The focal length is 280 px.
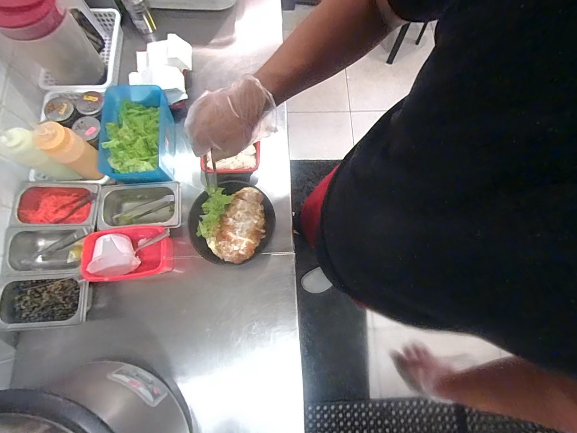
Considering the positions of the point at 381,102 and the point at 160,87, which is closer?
the point at 160,87

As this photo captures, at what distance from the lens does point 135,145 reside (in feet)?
2.050

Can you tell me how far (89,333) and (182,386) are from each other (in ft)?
0.784

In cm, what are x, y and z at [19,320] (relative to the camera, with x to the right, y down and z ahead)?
(-54.6, 21.0, 57.0)

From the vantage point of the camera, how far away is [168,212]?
658 millimetres

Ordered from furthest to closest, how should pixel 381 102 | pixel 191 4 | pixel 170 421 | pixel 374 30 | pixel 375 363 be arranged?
1. pixel 381 102
2. pixel 375 363
3. pixel 191 4
4. pixel 170 421
5. pixel 374 30

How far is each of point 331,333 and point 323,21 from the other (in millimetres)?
1356

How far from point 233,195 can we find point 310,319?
101.7 cm

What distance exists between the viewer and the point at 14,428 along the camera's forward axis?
34.1 cm

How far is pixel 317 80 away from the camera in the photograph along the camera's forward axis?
1.425 ft

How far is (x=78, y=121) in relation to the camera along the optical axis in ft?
2.126

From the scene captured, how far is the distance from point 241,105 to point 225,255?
1.010 ft

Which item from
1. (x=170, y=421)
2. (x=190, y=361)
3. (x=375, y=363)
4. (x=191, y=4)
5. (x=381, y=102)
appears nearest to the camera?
(x=170, y=421)

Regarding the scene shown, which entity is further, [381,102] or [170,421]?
[381,102]

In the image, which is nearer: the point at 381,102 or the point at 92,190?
the point at 92,190

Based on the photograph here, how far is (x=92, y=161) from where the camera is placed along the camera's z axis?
0.673 metres

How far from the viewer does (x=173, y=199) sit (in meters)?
0.618

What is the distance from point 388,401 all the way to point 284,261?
116.6 cm

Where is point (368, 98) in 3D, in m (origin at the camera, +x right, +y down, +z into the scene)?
(0.483, -0.716, 1.708)

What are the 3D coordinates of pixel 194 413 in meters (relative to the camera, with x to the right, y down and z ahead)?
(-0.190, 0.398, 0.567)

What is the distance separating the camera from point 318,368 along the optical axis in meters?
1.368

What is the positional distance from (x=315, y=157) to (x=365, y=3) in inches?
52.95

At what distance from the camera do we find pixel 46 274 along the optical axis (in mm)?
572
